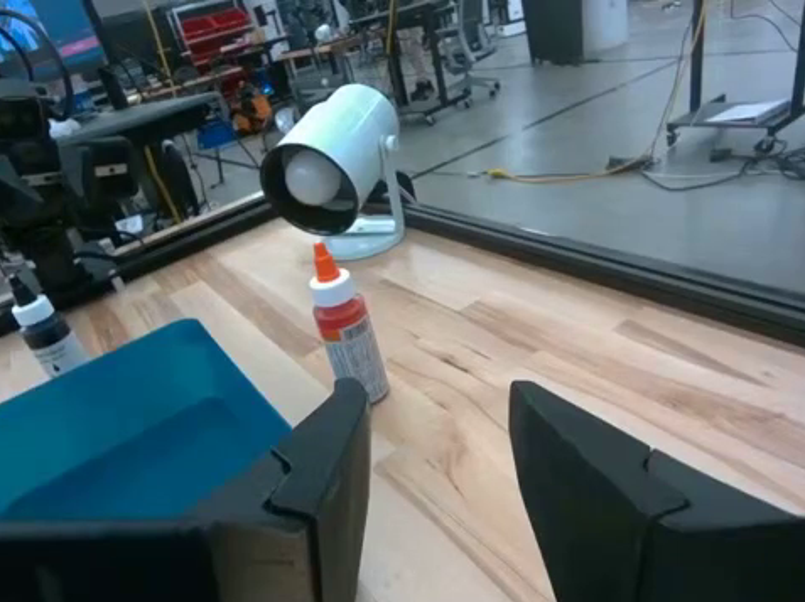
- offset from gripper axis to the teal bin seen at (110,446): Left: 8.8 in; down: 7.4 in.
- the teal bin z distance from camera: 16.3 in.
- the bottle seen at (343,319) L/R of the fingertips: Left.
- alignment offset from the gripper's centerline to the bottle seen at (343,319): Left: 1.6 in; down: 3.0 in.
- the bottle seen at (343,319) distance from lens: 13.9 in.
